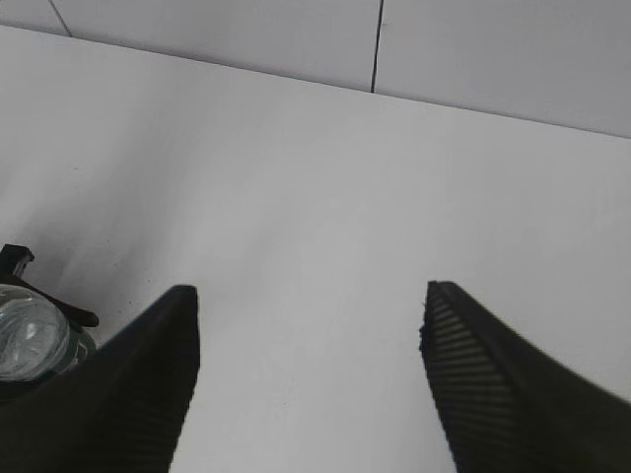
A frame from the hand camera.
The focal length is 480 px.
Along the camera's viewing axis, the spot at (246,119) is 54.8 cm out.
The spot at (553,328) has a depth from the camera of 42.1 cm.
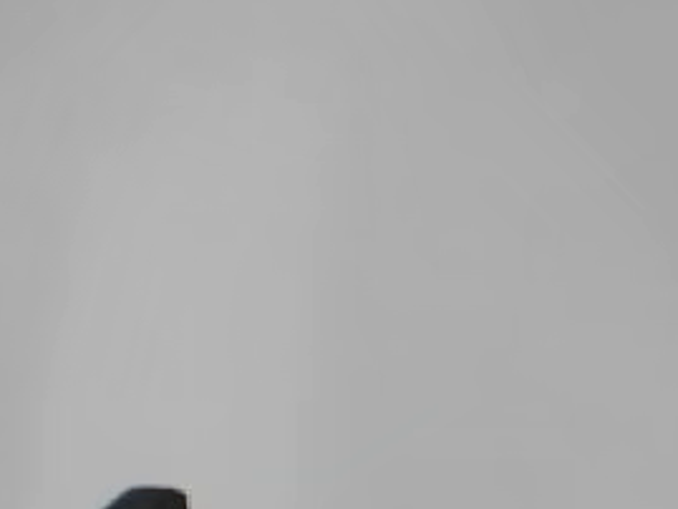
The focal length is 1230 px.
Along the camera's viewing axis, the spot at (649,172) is 47.4 cm out.
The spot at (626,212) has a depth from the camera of 46.0 cm.
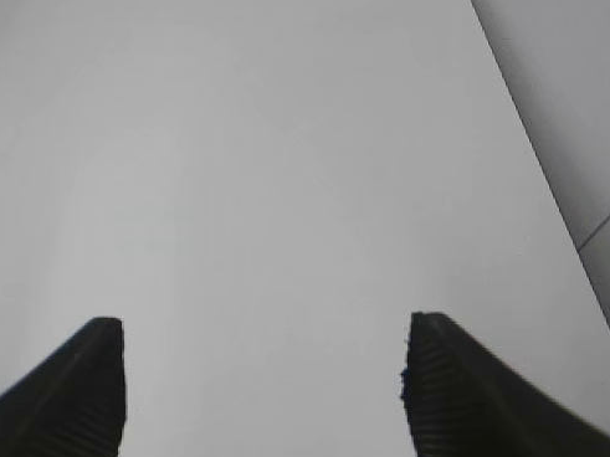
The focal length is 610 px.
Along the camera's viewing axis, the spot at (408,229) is 45.2 cm out.
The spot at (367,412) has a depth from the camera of 36.3 cm.
